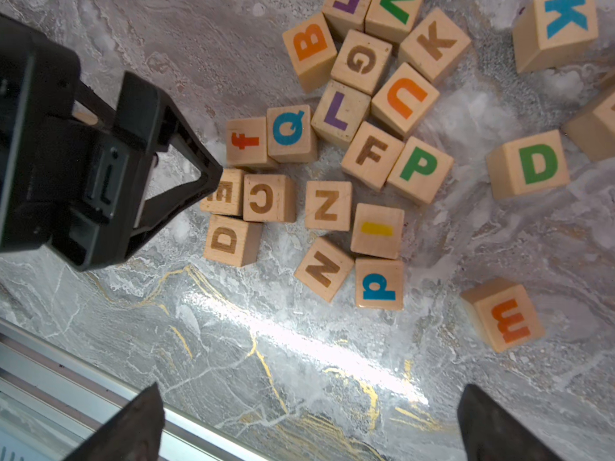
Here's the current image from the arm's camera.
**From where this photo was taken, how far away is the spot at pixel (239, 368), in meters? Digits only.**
0.239

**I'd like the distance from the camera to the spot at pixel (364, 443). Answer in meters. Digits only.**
0.221

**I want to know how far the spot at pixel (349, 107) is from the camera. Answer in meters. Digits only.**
0.193

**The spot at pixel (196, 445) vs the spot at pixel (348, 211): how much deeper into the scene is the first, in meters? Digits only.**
0.054

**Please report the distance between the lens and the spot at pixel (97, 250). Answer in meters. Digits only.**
0.109

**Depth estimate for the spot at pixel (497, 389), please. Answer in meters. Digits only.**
0.204

